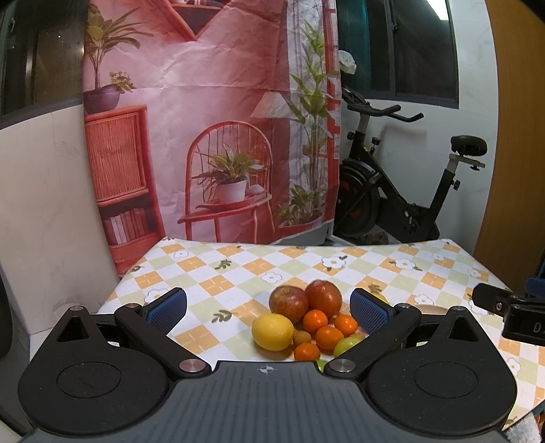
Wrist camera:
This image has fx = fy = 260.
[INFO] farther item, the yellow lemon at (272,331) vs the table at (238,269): The table.
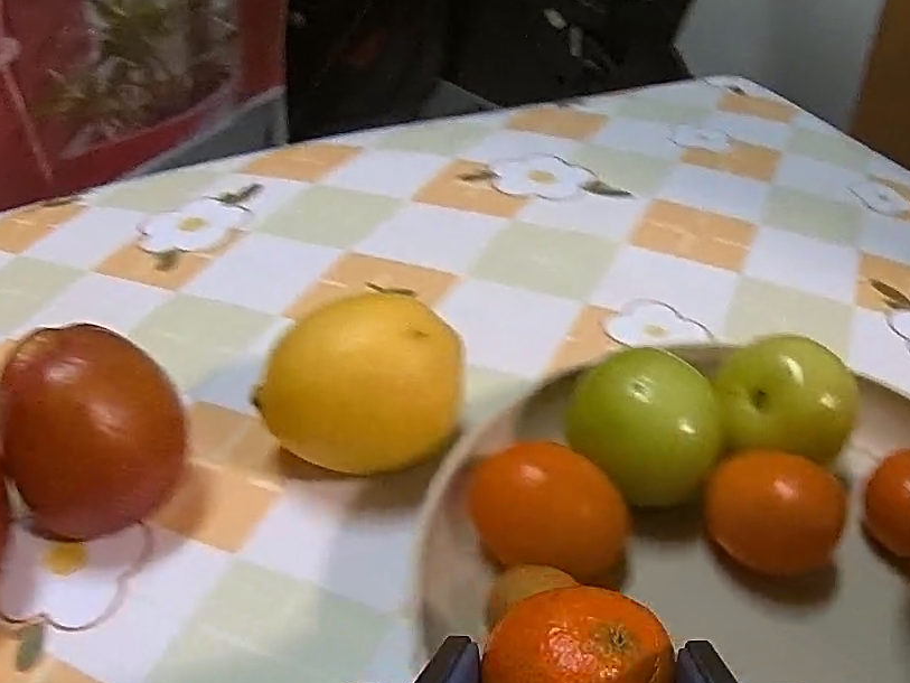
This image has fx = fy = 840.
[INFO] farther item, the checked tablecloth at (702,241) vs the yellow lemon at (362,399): The checked tablecloth.
